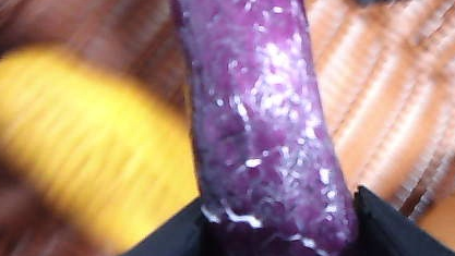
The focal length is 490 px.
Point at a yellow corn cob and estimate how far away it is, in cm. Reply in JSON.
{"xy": [50, 119], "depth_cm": 19.4}
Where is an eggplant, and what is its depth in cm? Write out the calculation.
Location: (275, 194)
Edges: (192, 119), (317, 90)
Size in pixels = sqrt((317 - 192)^2 + (119 - 90)^2) = 128 px
True size ≈ 2.8 cm
Depth = focal length * true size / size in pixels = 490 * 2.8 / 128 = 10.7 cm
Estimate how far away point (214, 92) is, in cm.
10.4
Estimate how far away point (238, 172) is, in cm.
10.2
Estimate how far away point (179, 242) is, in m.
0.100
